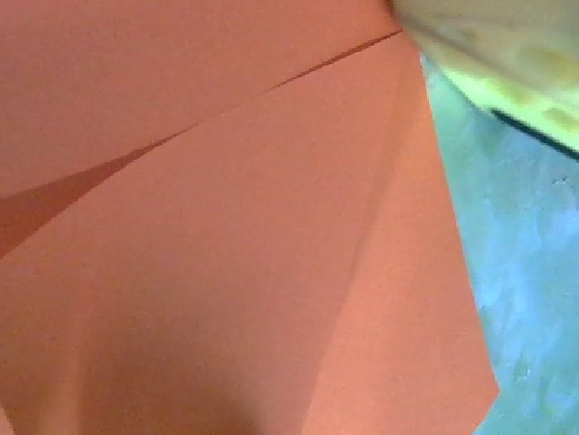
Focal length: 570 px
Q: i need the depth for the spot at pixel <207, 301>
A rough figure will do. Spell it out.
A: eighty-three millimetres
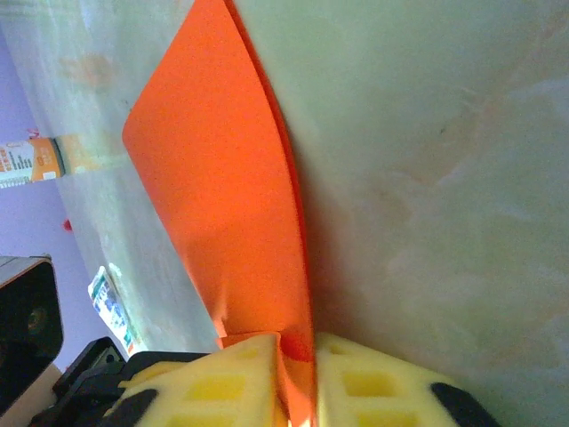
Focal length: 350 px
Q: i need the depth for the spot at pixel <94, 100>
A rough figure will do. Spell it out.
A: two hundred thirty millimetres
